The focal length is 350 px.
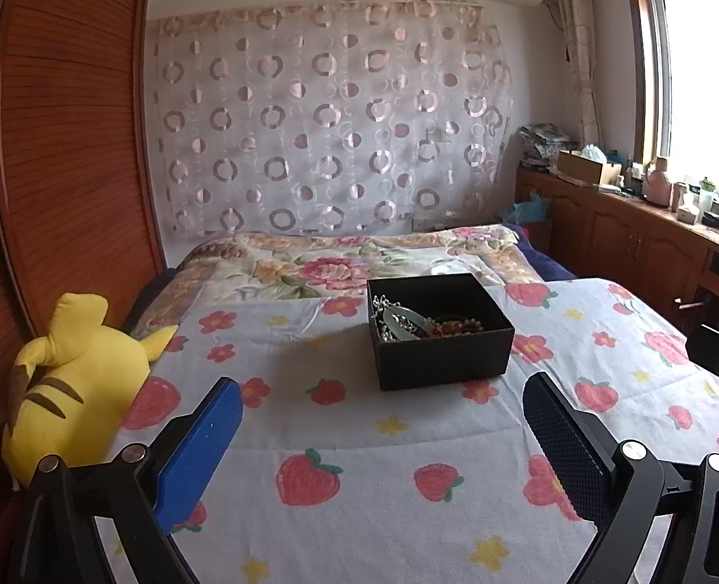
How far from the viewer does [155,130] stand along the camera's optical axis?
69.25 inches

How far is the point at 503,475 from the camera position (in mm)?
222

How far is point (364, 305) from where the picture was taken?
46.3 cm

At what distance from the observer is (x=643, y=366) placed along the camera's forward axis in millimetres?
299

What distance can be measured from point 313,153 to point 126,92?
125.6 centimetres

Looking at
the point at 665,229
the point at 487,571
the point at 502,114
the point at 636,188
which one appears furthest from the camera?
the point at 502,114

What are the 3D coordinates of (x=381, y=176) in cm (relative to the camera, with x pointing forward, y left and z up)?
(208.7, -13.2, 71.7)

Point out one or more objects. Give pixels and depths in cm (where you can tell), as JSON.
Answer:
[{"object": "black open box", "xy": [444, 348], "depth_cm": 29.9}, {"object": "wooden counter", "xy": [698, 240]}, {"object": "wooden wardrobe", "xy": [43, 149]}, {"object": "yellow plush toy", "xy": [72, 388]}, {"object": "strawberry-print sheet", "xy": [385, 462], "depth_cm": 24.7}, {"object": "floral quilt", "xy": [339, 263], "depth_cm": 129.2}]

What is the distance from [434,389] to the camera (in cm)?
31.7

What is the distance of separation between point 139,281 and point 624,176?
7.727 feet

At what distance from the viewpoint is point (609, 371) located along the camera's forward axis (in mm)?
303

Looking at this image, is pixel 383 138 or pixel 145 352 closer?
pixel 145 352

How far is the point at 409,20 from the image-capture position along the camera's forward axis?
5.388 ft

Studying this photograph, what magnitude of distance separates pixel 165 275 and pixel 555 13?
9.316 feet

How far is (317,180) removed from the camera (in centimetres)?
205.7

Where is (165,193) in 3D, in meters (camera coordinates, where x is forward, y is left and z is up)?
(1.949, 1.262, 0.616)

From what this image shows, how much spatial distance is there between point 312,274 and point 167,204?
1.435 metres

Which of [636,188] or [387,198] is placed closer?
[636,188]
